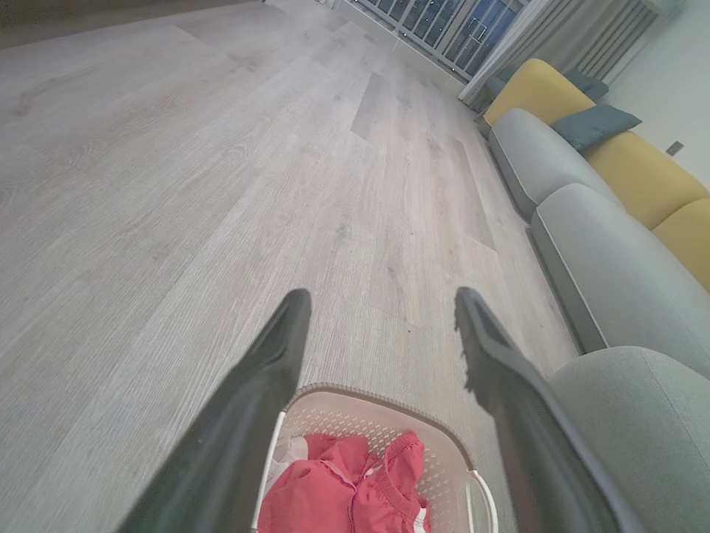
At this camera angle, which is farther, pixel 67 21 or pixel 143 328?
pixel 67 21

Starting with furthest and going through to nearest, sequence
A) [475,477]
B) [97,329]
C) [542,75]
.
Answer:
1. [542,75]
2. [97,329]
3. [475,477]

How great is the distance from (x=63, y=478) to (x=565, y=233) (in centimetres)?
175.7

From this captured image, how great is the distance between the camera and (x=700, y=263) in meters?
1.504

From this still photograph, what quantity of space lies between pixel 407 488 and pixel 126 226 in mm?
662

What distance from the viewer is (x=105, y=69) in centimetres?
100.8

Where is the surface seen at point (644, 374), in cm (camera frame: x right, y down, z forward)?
(52.2, 19.8, 59.9)

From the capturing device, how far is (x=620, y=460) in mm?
552

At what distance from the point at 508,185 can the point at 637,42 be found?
2557 millimetres

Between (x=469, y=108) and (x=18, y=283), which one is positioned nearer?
(x=18, y=283)

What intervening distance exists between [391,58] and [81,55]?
9.201ft

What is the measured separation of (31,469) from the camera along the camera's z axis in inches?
17.14

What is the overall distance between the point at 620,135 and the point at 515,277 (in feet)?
6.065

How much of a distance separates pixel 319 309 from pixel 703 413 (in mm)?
722

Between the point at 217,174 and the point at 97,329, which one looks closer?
the point at 97,329

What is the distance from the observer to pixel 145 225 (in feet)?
2.412

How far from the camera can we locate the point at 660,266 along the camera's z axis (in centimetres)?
120.7

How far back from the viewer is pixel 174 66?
1.200 m

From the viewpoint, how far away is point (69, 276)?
60.3 cm

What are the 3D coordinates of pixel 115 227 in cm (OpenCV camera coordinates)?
(-43.7, -7.2, 70.0)

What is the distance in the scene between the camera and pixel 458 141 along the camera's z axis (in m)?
2.439

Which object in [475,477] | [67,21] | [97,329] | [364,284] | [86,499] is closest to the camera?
[86,499]

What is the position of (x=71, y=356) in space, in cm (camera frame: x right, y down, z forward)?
(-39.0, 12.4, 53.2)
